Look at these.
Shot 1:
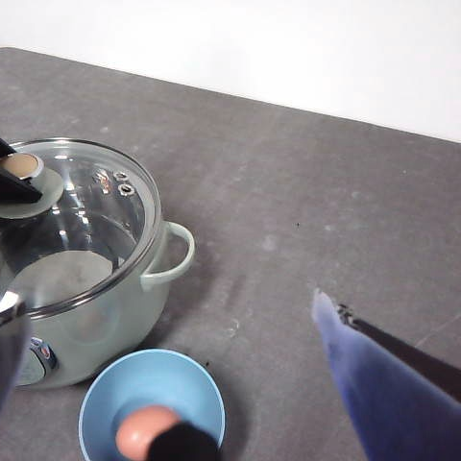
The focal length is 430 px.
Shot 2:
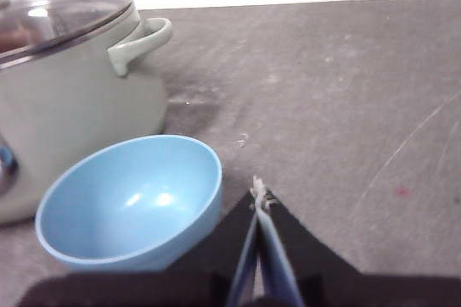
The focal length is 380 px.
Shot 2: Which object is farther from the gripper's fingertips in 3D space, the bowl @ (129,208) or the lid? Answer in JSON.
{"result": "lid"}
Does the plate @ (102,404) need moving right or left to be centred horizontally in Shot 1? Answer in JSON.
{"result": "right"}
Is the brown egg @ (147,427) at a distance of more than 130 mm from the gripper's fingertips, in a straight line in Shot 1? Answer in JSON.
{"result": true}
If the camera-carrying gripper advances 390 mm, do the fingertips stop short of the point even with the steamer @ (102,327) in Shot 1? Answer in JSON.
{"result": false}
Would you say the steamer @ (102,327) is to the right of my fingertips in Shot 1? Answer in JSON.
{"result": false}
